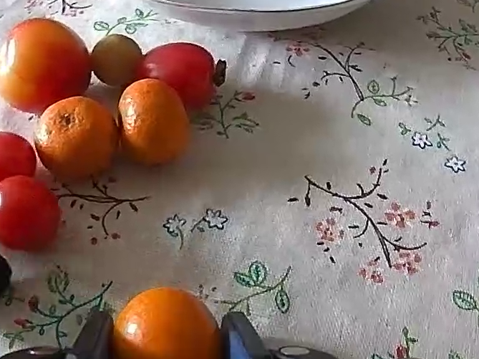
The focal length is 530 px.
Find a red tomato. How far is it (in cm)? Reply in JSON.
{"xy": [23, 217], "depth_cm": 18.5}
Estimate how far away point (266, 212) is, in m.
0.199
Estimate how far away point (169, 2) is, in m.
0.230
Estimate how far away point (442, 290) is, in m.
0.169
